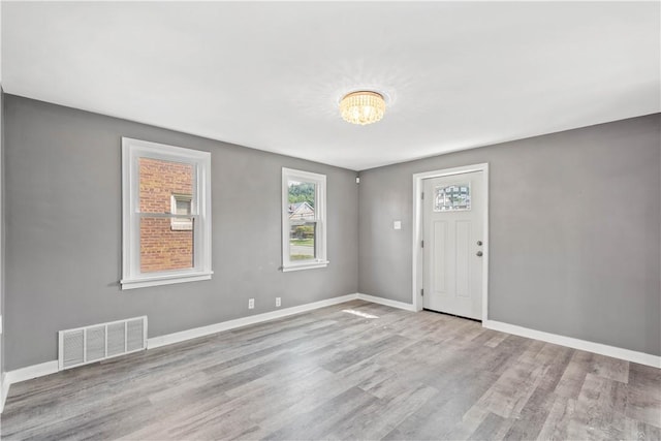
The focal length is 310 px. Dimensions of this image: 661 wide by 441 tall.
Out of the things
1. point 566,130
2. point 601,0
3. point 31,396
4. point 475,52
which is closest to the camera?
point 601,0

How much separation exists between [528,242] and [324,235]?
2.89 metres

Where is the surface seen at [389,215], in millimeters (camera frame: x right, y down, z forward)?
(1019, -89, 5359)

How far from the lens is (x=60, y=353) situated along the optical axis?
2820mm

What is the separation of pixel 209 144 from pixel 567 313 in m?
4.62

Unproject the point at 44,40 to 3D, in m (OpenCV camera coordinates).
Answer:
(-1.72, -1.08, 1.88)

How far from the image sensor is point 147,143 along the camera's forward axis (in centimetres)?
335

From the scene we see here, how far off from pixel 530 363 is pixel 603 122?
2.57m

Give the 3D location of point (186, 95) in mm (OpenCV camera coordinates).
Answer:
(-1220, -1058, 2645)

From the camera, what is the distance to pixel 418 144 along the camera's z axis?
4051mm

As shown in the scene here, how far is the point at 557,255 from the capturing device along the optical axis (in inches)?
141

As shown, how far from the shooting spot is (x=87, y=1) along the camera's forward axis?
5.15 feet

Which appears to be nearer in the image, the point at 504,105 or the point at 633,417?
the point at 633,417

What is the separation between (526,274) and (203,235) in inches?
156

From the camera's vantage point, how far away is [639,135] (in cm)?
308

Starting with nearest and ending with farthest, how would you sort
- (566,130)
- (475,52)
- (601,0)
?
(601,0)
(475,52)
(566,130)

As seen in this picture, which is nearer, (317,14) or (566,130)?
(317,14)

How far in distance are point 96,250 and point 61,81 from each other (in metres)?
1.52

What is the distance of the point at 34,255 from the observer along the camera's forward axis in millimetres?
2734

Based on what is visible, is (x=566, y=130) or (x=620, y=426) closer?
(x=620, y=426)

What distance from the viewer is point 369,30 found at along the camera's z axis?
70.5 inches

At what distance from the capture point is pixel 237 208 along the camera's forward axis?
412 cm

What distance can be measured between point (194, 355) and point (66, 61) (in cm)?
270
